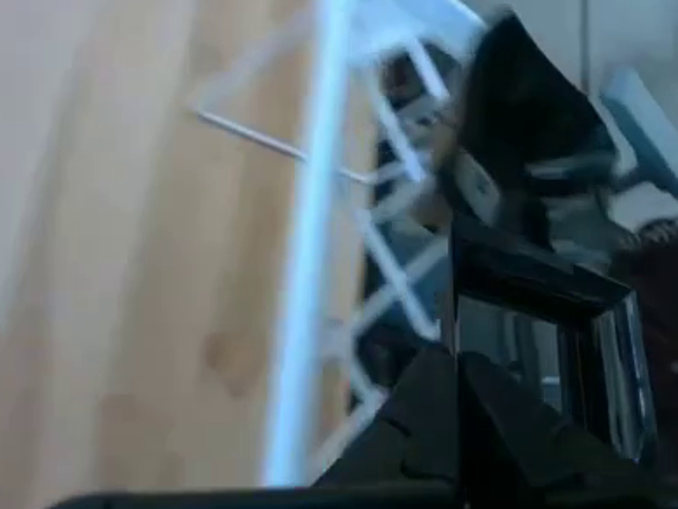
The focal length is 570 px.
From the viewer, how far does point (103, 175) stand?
0.29 meters

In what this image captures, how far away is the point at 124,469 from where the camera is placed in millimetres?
270

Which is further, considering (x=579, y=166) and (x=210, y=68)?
(x=210, y=68)

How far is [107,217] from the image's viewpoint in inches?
11.40

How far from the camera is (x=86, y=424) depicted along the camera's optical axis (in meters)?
0.27

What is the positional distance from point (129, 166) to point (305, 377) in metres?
0.18

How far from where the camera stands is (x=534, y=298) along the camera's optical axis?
124mm

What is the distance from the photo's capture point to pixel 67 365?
0.27 meters

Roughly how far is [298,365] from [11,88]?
206mm

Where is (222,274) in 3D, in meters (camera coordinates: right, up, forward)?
(-0.062, -0.011, 0.318)

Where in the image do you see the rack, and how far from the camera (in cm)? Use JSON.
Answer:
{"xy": [312, 271], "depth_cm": 17.2}

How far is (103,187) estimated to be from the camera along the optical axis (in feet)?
0.96

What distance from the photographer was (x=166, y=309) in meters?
0.30

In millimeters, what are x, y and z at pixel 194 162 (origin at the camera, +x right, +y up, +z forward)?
(-77, 49, 321)

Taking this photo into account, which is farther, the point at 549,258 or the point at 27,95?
the point at 27,95

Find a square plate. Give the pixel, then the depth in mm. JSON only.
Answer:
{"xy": [548, 349], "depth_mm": 123}

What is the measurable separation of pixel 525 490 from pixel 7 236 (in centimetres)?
26.3

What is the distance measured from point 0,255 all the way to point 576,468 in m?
0.27

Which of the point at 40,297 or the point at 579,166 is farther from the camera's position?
the point at 40,297
